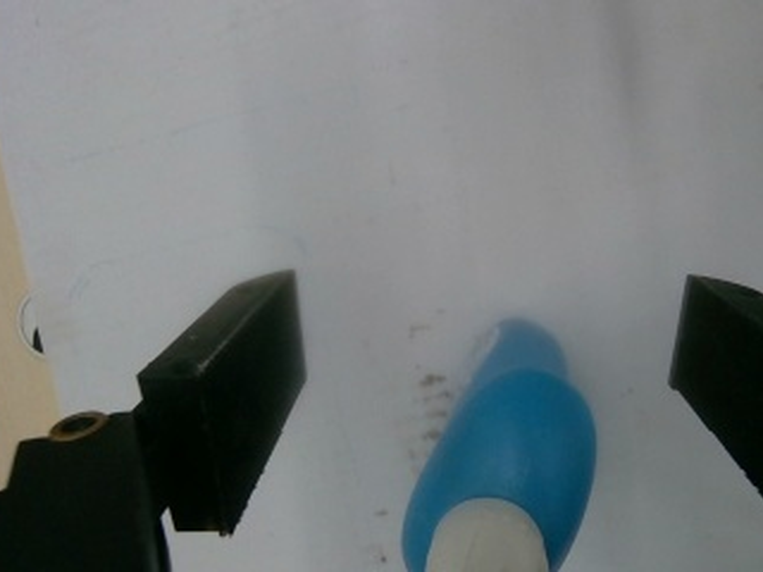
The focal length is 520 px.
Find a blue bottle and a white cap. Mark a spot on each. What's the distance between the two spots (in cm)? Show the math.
Blue bottle: pixel (501, 494), depth ≈ 14.8 cm
White cap: pixel (487, 537), depth ≈ 13.3 cm
Difference across the image ≈ 0.8 cm
Depth difference = 14.8 - 13.3 = 1.5 cm
Total distance = √(difference across the image² + depth difference²) = √(0.8² + 1.5²) = 1.7 cm
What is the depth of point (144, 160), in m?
0.337
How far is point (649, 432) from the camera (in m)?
0.310
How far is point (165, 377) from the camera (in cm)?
6.9
